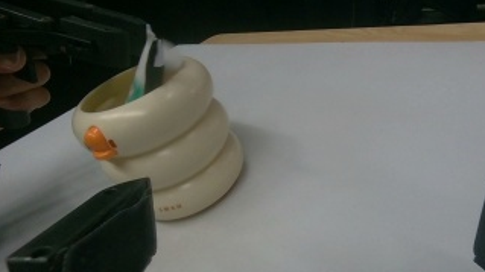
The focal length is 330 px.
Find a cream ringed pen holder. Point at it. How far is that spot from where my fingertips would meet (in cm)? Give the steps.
Where the fingertips would meet: pixel (307, 192), depth ≈ 11.2 cm
Cream ringed pen holder: pixel (161, 139), depth ≈ 21.0 cm
Forward = object depth - fingertip depth = 21.0 - 11.2 = 9.8 cm
Right of the fingertips ≈ -8.4 cm
Down from the fingertips ≈ -2.8 cm
Total distance = √(forward² + right² + down²) = √(9.8² + (-8.4)² + (-2.8)²) = 13.2 cm
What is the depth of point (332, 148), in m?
0.274
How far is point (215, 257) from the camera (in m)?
0.221
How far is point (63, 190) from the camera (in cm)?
35.5
